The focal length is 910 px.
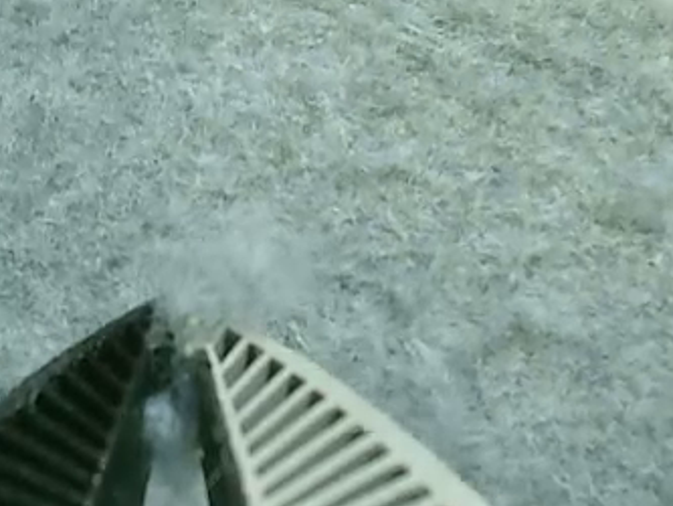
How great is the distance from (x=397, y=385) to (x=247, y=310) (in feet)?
0.104

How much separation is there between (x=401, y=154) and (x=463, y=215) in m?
0.018

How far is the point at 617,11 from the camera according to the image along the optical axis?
207 mm

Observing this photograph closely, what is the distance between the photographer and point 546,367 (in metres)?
0.177

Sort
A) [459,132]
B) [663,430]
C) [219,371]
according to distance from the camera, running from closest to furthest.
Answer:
1. [219,371]
2. [663,430]
3. [459,132]

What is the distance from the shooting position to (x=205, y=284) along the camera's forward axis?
0.597ft

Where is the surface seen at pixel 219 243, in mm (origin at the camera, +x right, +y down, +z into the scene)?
(-24, -2, 185)

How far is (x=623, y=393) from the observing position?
0.576ft

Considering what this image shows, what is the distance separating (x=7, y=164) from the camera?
19.1 centimetres

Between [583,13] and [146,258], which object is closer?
[146,258]

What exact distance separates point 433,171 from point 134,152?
0.209ft

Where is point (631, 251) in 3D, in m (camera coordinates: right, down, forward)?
(0.057, -0.001, 0.186)

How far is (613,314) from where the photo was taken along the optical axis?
7.12 inches

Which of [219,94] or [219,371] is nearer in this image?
[219,371]

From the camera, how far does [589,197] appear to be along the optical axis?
19.0cm

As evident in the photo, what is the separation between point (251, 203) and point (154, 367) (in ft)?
0.225

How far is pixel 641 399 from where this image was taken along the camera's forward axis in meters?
0.175

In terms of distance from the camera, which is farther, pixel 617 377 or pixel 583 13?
pixel 583 13

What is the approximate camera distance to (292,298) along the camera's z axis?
0.181 metres

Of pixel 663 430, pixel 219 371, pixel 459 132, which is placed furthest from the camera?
pixel 459 132

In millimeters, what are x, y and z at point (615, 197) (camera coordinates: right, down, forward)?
(55, -11, 190)

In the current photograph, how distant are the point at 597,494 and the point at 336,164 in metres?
0.078
